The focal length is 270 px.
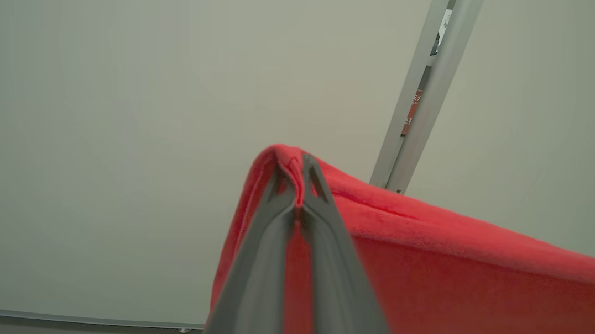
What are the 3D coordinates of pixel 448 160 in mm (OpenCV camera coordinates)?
(298, -12, 541)

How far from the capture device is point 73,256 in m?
0.527

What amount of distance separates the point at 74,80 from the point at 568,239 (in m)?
1.063

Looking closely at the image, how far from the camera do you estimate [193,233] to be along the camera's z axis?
53.7 cm

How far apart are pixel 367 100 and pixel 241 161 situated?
246 millimetres

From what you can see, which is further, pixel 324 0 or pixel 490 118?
pixel 490 118

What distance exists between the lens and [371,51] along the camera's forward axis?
17.07 inches

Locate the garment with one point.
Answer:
[459, 279]

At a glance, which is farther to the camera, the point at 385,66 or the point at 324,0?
the point at 385,66

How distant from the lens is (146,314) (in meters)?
0.611

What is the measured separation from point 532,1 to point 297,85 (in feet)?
1.389

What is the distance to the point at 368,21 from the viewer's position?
0.413 metres

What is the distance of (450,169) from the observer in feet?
1.802

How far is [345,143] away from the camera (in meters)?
0.498

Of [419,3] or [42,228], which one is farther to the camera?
[42,228]

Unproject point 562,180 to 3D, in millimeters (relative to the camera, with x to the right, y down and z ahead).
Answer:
(568, 30, 579)

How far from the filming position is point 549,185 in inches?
22.88

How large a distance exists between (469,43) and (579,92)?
259 mm
